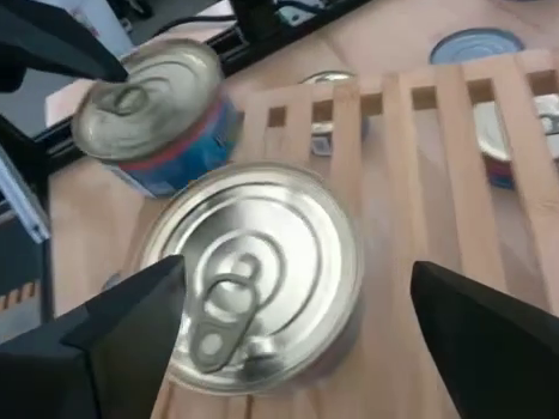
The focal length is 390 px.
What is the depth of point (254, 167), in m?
0.155
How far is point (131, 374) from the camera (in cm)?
7.2
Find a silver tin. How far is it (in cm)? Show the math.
Pixel: (259, 275)
Edge pixels: (227, 167), (280, 382)
Size in pixels = √((280 - 227)² + (382 - 167)²) = 221 px
Real size ≈ 8.2 cm
Depth = focal length · real size / size in pixels = 390 · 8.2 / 221 = 14.5 cm
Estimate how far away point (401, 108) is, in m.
0.206
